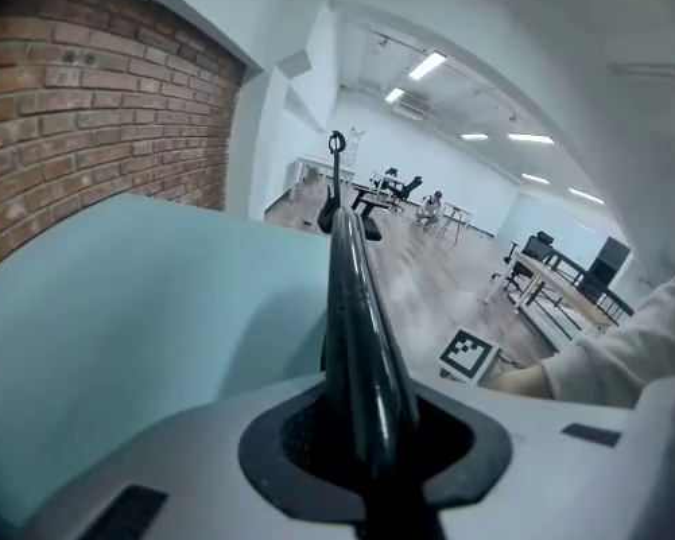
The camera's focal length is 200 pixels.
**How far off is the surface at (386,234) from whoever took this picture?**
3.47 m from the camera.

**Would you say the surface at (458,323) sits under 0.94 m away from the camera? (Y/N)**
N

**What distance separates the surface at (287,286) from the camera?**
It's about 0.45 m away.

**Estimate, in the real 3D scene, the distance from the surface at (291,92) to the surface at (287,286).**
Close to 2.39 m.

**Depth reading at the surface at (189,199)?**
About 1.07 m from the camera.

